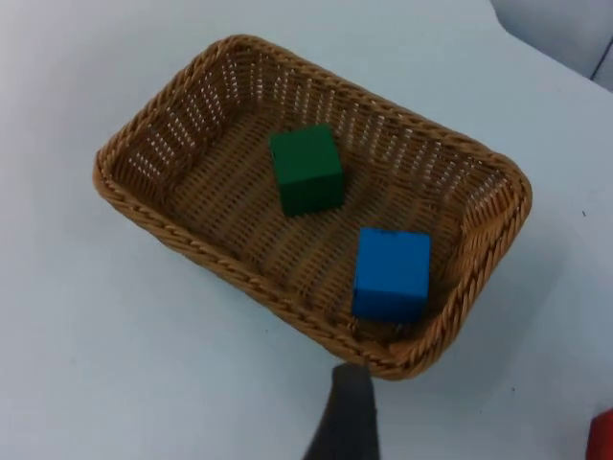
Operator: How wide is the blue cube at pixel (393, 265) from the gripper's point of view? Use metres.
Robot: 0.049
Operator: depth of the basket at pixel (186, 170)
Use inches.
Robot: 19.8
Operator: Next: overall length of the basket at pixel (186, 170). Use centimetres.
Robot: 29.2
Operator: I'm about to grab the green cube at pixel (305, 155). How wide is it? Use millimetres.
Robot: 49
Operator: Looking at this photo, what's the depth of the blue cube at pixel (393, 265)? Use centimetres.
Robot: 39.8
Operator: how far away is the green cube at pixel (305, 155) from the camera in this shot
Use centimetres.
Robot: 44.5
